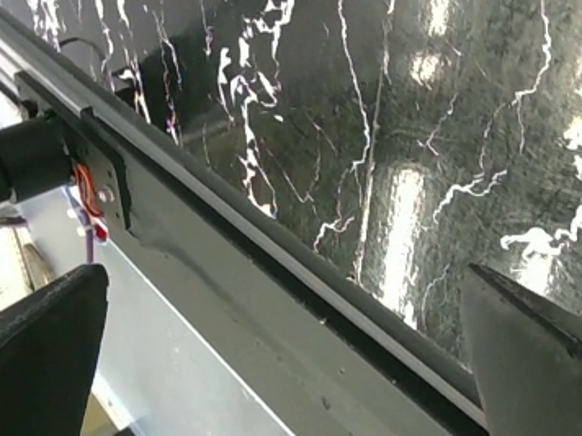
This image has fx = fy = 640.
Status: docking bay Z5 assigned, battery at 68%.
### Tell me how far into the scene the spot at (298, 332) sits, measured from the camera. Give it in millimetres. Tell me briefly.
369 mm from the camera.

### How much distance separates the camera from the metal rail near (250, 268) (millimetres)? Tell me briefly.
Looks like 386 mm.

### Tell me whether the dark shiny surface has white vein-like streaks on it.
Yes, the dark shiny surface has white vein-like streaks.

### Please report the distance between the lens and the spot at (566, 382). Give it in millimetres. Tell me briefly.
Depth: 95 mm.

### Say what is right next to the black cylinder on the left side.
Some orange-red wires are next to the black cylinder.

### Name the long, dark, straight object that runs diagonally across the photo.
a metal rail

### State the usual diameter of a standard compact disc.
12 centimetres

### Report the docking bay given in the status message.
Z5

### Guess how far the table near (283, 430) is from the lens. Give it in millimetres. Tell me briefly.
It's roughly 444 mm from the lens.

